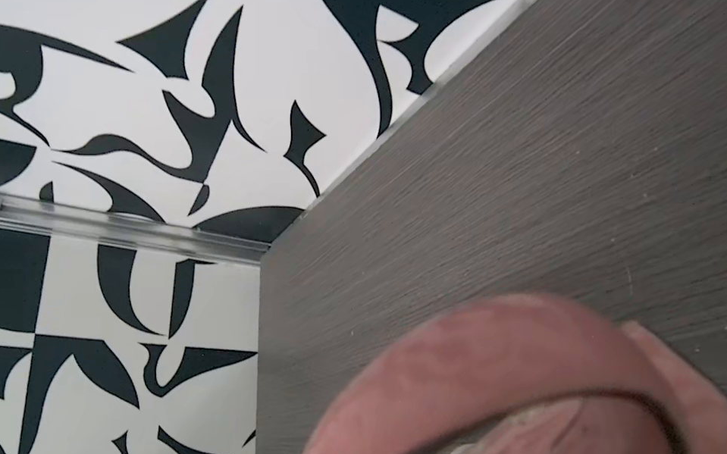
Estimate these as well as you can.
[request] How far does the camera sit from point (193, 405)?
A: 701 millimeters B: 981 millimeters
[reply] A
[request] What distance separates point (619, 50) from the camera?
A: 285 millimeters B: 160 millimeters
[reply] A
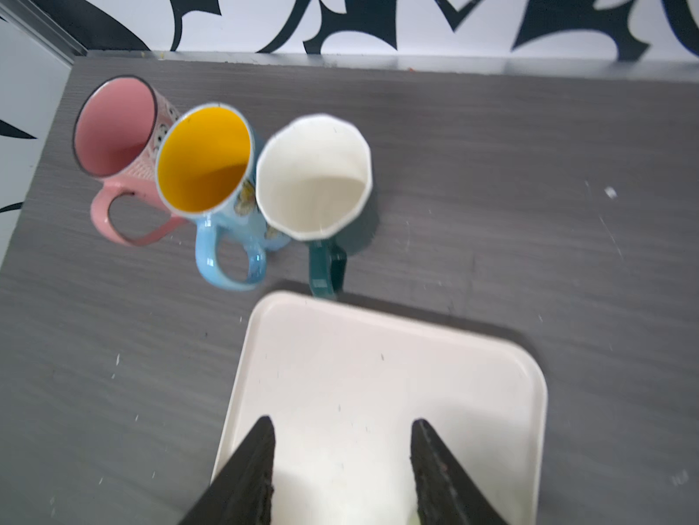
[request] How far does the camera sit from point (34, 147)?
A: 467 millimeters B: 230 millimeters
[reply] A
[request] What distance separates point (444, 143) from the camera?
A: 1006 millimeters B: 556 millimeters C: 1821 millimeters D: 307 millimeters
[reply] D
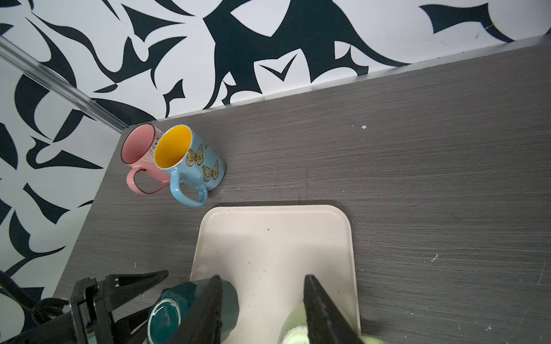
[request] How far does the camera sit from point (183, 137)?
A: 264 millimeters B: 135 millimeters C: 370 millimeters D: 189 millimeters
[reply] C
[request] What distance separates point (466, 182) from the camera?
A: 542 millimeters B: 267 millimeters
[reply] B
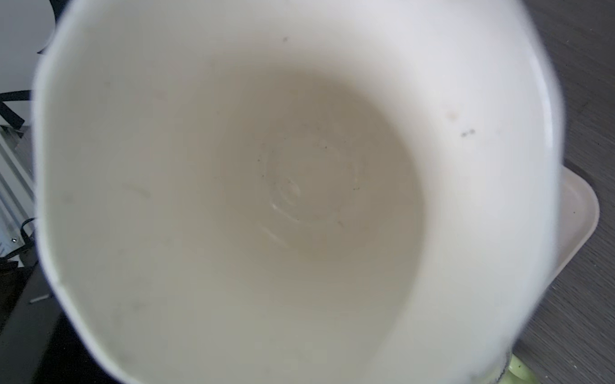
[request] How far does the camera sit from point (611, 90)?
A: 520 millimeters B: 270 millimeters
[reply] B
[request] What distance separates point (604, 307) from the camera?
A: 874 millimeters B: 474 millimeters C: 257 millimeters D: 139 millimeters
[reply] C
